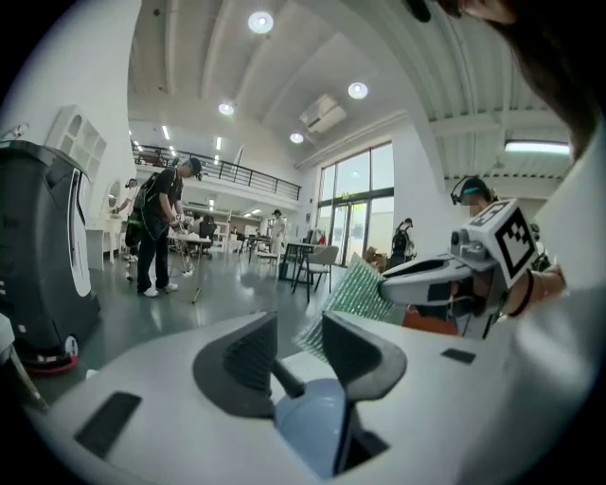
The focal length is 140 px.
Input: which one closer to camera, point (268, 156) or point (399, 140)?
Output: point (399, 140)
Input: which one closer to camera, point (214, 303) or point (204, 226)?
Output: point (214, 303)
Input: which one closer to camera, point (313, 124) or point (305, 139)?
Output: point (313, 124)
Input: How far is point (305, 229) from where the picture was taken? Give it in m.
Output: 6.31 m
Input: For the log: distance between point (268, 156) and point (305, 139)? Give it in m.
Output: 1.84 m
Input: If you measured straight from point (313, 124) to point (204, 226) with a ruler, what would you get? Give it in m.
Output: 4.43 m
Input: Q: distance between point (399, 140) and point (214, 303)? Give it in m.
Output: 5.43 m
